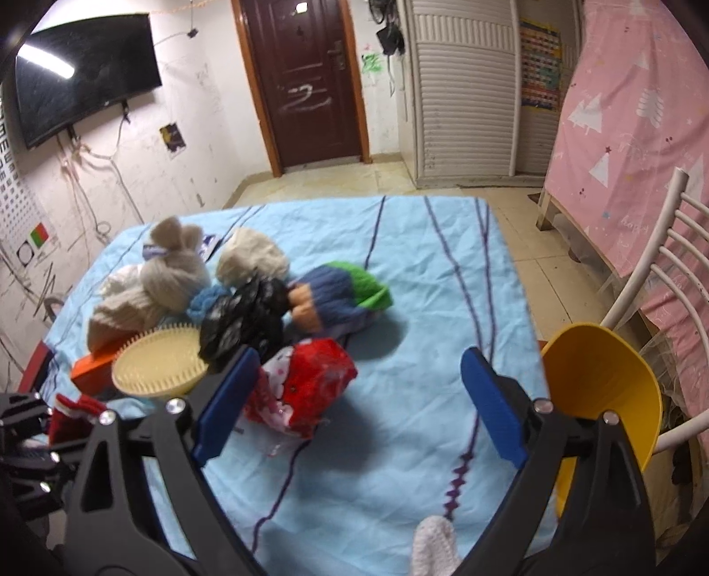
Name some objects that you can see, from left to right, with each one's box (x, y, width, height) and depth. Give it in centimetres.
beige knit hat: [87, 217, 124, 136], 16.1 cm
yellow bristle brush: [112, 324, 96, 73], 12.8 cm
black plastic bag: [199, 275, 90, 95], 13.9 cm
beige knit hat: [216, 227, 73, 59], 18.3 cm
red plastic bag: [244, 339, 113, 100], 10.8 cm
blue and green knit hat: [296, 261, 97, 77], 15.3 cm
white cabinet: [395, 0, 163, 187], 145.7 cm

